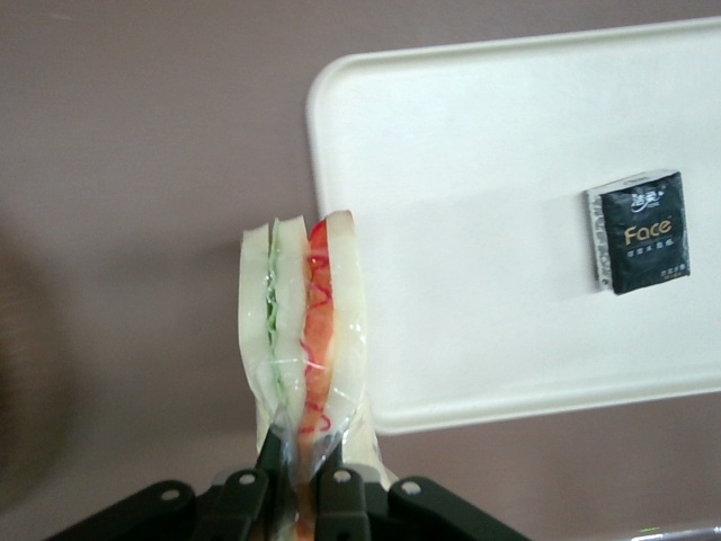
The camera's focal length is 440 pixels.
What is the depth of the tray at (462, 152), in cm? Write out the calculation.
Actual size ≈ 27.7 cm
Edges: (511, 41), (549, 413)
Apparent size = √((549 − 511)² + (413 − 41)²) = 374 px
Distance = focal length × actual size / apparent size = 440 × 27.7 / 374 = 32.6 cm
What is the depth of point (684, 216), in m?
0.285
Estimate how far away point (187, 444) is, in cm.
34.3
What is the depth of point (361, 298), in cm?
14.2
